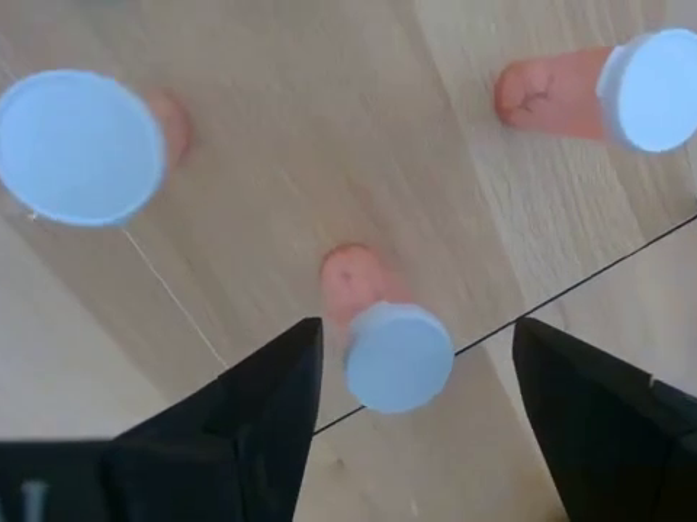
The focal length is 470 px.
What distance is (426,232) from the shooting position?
16.6 centimetres

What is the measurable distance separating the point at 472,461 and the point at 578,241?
0.502ft

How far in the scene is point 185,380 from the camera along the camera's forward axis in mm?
217

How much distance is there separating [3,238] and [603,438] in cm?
20.7

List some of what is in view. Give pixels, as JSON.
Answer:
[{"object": "small pink bottle", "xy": [382, 337]}]

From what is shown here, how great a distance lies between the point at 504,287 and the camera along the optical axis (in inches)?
7.06

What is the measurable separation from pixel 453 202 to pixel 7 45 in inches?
5.35

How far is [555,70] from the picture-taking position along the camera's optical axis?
0.13 metres

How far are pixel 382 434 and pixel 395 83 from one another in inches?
7.04

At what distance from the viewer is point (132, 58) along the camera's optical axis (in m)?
0.13

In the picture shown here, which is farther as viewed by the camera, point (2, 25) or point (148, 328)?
point (148, 328)

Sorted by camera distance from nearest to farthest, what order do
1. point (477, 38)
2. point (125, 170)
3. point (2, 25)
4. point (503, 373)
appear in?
point (125, 170) < point (2, 25) < point (477, 38) < point (503, 373)

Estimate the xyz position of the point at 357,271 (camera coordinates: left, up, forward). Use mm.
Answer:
(-3, -4, 158)

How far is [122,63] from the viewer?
0.437 ft

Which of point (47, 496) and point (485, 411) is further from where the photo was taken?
point (485, 411)

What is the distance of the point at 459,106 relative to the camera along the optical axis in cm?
15.4

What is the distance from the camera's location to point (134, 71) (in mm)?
134

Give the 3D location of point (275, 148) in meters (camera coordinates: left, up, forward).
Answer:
(0.023, 0.035, 0.148)
